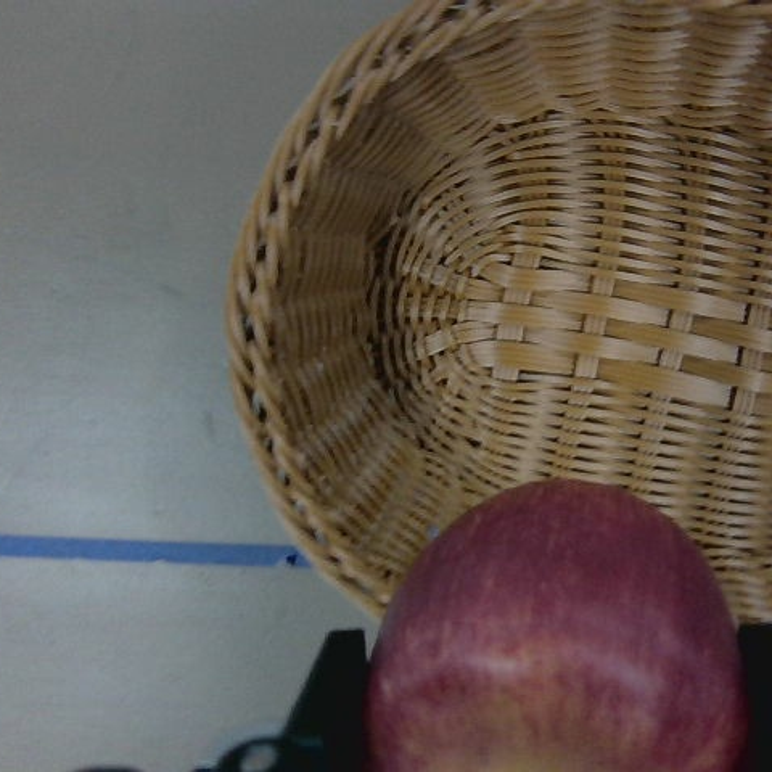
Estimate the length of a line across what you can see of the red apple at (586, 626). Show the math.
Actual size ~ 6.4 cm
Edge pixels: (381, 626), (734, 626)
Apparent size = 734 - 381 = 353 px
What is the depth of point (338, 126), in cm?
23.1
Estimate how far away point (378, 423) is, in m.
0.301
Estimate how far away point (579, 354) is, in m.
0.302
